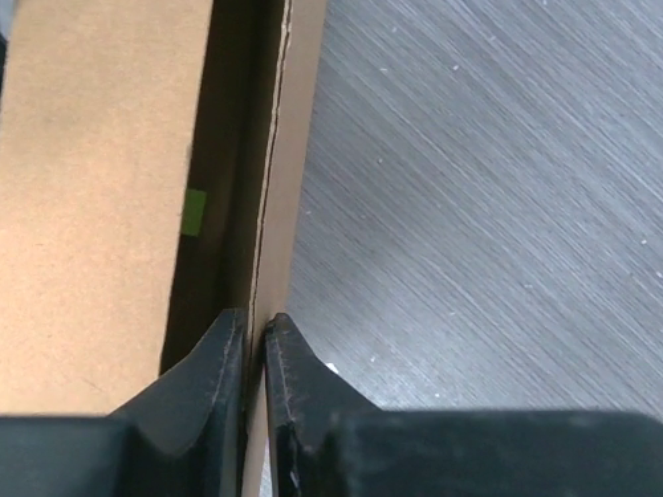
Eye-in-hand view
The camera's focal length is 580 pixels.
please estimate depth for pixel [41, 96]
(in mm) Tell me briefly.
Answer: The distance between the lens and pixel [41, 96] is 166 millimetres.
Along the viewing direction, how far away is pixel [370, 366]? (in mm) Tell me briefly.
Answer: Pixel [370, 366] has a depth from the camera of 359 millimetres.
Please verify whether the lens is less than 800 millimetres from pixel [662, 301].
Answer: Yep
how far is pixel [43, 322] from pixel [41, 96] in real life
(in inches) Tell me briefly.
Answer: Going straight from pixel [41, 96] to pixel [43, 322] covers 2.8 inches.
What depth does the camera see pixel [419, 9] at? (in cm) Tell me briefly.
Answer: From the lens, pixel [419, 9] is about 35.0 centimetres away.
